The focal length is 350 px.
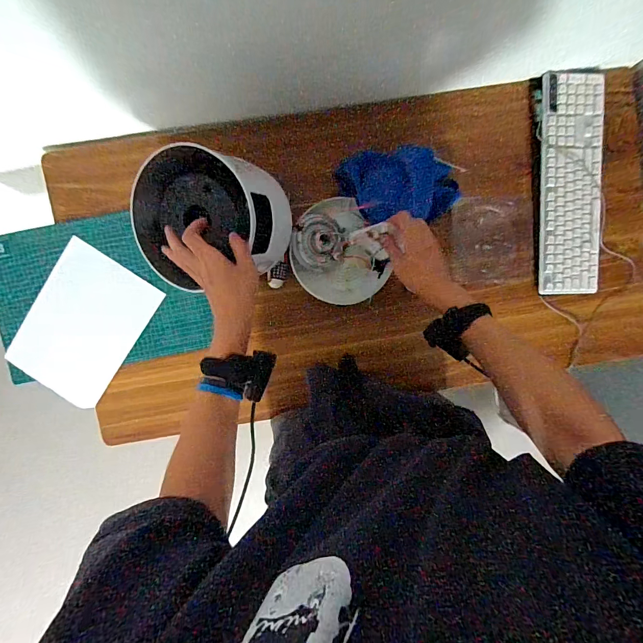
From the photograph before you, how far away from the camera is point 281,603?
0.22m

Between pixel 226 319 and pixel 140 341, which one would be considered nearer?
pixel 226 319

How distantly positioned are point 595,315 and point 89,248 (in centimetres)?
114.5

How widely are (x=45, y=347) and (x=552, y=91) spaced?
1.15 metres

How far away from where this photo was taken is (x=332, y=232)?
2.212 feet

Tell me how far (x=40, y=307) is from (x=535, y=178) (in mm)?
1042

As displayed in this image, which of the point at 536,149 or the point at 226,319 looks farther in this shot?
the point at 536,149

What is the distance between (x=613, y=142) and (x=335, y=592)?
109.1cm

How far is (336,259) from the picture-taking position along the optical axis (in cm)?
68.5

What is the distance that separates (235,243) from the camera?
494 mm

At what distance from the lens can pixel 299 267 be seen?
67.7 centimetres

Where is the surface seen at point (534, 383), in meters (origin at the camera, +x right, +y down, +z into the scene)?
(0.242, 0.071, 0.400)

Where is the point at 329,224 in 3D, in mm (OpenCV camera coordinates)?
(15, -186, 672)

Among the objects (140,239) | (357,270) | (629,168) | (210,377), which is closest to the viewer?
(210,377)

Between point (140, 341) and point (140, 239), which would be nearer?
point (140, 239)

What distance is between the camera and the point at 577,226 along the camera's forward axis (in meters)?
0.71

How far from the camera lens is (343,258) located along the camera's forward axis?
685 mm

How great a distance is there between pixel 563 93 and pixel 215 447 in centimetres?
91.2

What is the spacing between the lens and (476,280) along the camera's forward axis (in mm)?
754

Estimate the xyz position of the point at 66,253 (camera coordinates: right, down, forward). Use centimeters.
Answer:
(-50.3, -13.3, 69.3)

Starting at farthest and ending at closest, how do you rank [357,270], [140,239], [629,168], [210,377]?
[629,168] > [357,270] > [140,239] > [210,377]

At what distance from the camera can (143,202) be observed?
533 mm

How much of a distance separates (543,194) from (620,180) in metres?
0.29
